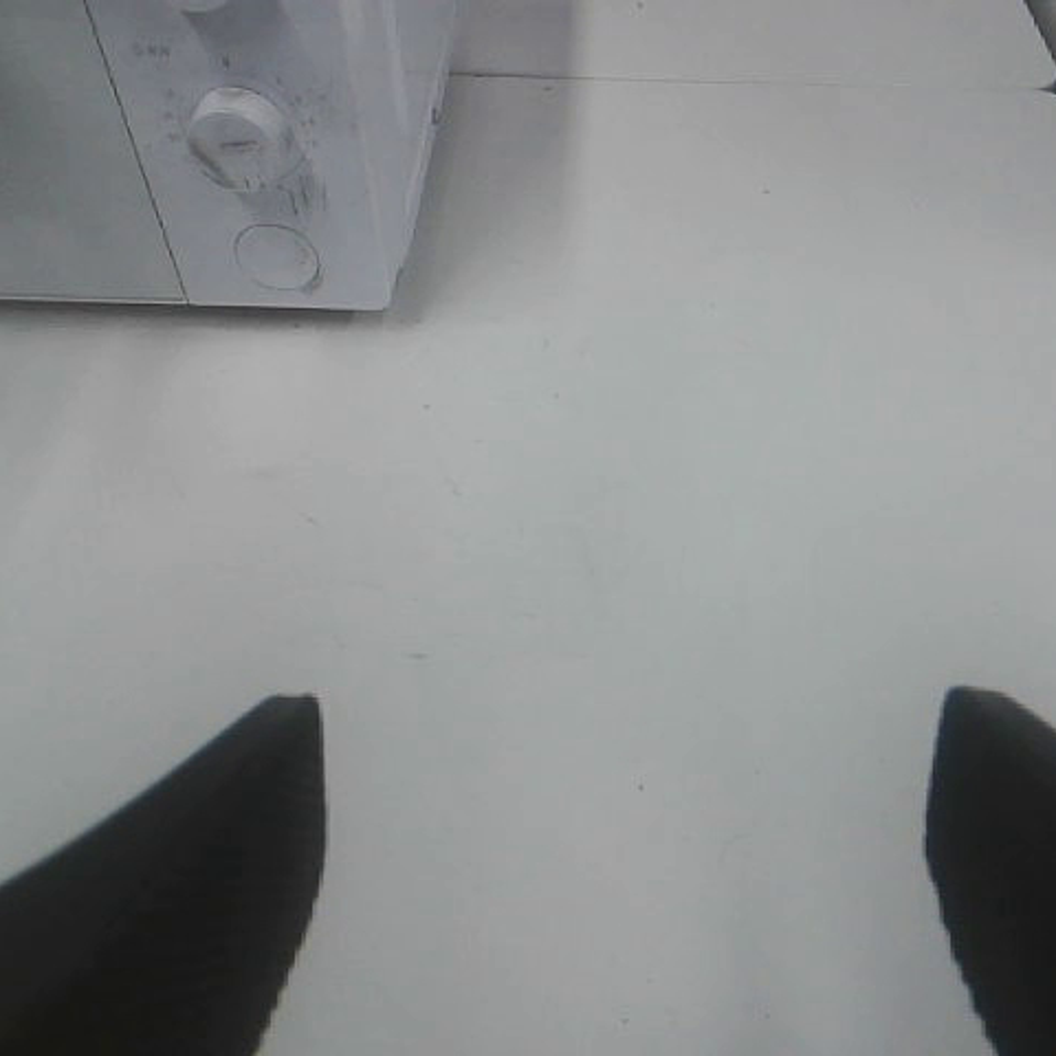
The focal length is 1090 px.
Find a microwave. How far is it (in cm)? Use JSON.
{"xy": [172, 152], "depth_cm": 45.1}
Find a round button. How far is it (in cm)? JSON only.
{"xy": [273, 254], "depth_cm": 48.8}
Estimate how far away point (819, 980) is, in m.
0.34
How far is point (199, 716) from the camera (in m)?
0.39
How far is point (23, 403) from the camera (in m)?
0.49
